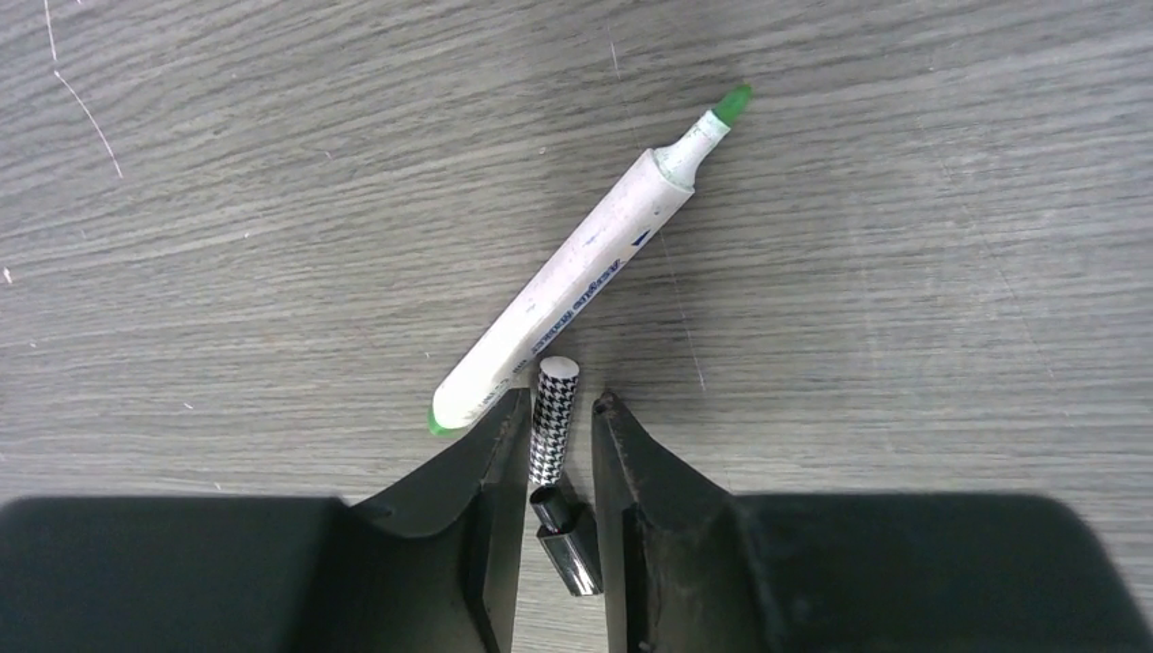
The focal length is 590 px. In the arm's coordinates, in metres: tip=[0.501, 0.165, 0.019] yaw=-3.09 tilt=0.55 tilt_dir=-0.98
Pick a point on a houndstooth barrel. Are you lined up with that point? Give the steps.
Houndstooth barrel: at (554, 422)
Where the gripper would land: (557, 405)
Offset right in the picture ≈ 0.000 m
Offset up in the picture ≈ -0.003 m
Picture right, in the arm's axes = (cos(yaw), sin(yaw)) = (cos(-3.09), sin(-3.09)) = (-0.999, -0.052)
Picture up, in the arm's axes = (-sin(yaw), cos(yaw)) = (0.052, -0.999)
Move = offset right * picture right + offset up * picture up = 0.000 * (-0.999, -0.052) + (-0.003) * (0.052, -0.999) = (0.000, 0.003) m
New position = tip + move = (0.501, 0.165) + (0.000, 0.003) = (0.501, 0.168) m
Length of the move = sqrt(0.000^2 + 0.003^2) = 0.003 m
Lined up (within 0.02 m)? 0.003 < 0.02, so yes
